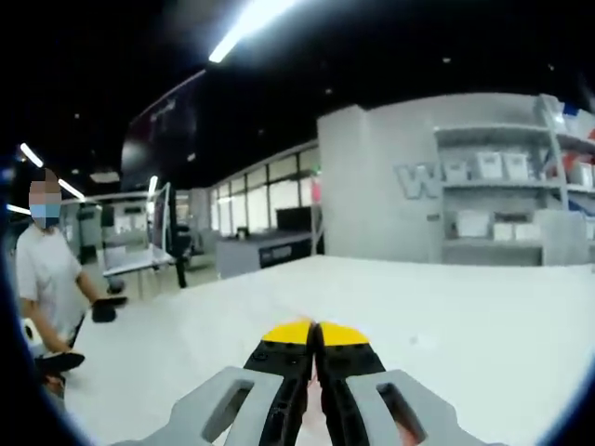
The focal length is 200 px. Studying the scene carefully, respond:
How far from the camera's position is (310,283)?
0.680m

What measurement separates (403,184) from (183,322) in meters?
2.601

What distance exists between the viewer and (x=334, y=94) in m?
2.332

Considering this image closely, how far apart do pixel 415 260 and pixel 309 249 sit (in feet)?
4.859

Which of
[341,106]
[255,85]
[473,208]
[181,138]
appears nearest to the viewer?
[181,138]

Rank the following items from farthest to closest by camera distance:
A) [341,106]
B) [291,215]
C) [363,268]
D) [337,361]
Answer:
[291,215]
[341,106]
[363,268]
[337,361]

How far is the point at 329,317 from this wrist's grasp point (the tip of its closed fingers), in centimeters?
33.7

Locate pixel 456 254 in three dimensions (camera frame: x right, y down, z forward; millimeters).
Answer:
(1693, 258, 1830)

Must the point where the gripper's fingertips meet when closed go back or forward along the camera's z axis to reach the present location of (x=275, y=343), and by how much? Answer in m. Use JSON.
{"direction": "back", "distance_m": 0.049}

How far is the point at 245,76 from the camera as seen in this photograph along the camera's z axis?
1876mm

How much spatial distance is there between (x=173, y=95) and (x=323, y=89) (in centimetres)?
245.3

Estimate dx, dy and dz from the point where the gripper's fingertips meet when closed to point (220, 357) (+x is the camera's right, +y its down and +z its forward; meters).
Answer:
(-0.171, 0.168, 0.145)

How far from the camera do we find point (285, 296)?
0.572m

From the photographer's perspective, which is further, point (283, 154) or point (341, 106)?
point (283, 154)

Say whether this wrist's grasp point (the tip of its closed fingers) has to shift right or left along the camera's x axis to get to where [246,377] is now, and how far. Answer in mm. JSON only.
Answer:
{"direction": "left", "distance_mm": 33}

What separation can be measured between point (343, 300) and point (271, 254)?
6.246 ft

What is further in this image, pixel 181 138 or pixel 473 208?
pixel 473 208

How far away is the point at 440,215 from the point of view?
6.756 feet

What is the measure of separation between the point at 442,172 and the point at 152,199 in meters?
6.882

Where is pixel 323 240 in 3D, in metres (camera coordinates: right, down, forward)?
(0.205, 0.125, 2.982)

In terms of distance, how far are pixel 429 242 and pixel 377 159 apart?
1.299 m

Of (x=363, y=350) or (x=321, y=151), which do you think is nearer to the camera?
(x=363, y=350)

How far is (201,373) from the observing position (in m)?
0.217

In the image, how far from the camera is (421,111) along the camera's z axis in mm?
1997

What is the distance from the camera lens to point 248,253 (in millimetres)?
2254

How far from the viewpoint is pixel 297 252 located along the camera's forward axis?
2.645 metres

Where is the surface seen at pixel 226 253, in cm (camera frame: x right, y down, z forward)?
(-114.8, 29.0, 251.0)
